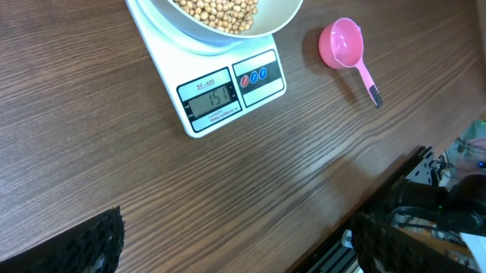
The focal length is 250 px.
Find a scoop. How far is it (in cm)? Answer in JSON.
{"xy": [342, 46], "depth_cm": 39.1}
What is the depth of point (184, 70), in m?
0.257
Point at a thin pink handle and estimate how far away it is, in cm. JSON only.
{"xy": [368, 82], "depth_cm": 39.3}
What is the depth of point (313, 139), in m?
0.381
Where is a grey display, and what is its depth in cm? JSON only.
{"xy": [215, 98], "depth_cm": 28.0}
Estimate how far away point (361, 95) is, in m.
0.435
